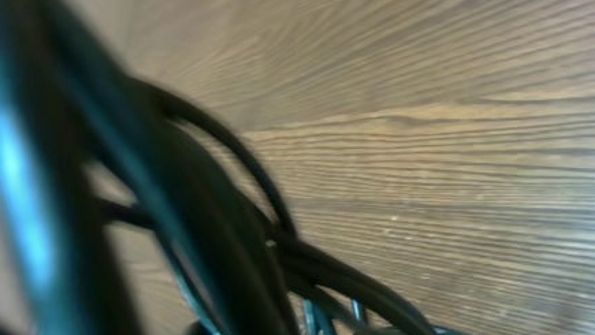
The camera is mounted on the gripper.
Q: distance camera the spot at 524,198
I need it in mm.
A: Roughly 244 mm.
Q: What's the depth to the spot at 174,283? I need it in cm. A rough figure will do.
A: 51 cm or so.
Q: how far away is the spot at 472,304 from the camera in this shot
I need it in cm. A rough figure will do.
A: The depth is 25 cm.
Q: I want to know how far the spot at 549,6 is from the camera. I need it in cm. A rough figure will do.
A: 27 cm from the camera.
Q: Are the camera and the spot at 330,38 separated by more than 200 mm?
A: yes
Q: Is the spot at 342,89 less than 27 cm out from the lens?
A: no
